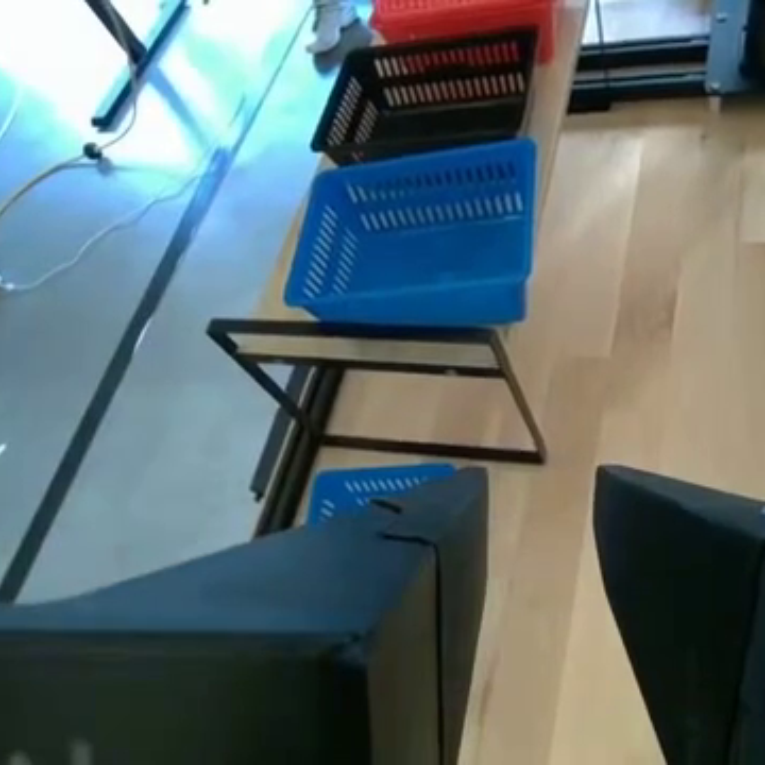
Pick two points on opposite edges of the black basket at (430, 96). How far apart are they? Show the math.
Physical size ≈ 16.1 cm
Edges: (325, 111), (529, 80)
Size in the image = √((529 - 325)² + (111 - 80)²) = 206 px
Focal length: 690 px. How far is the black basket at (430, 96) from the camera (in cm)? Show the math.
Depth = focal length · physical size / size in the image = 690 · 16.1 / 206 = 53.9 cm
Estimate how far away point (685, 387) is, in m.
0.555
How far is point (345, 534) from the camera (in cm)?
6.6
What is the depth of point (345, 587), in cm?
5.1
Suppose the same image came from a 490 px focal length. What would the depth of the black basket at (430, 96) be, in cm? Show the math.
Depth = focal length · physical size / size in the image = 490 · 16.1 / 206 = 38.3 cm
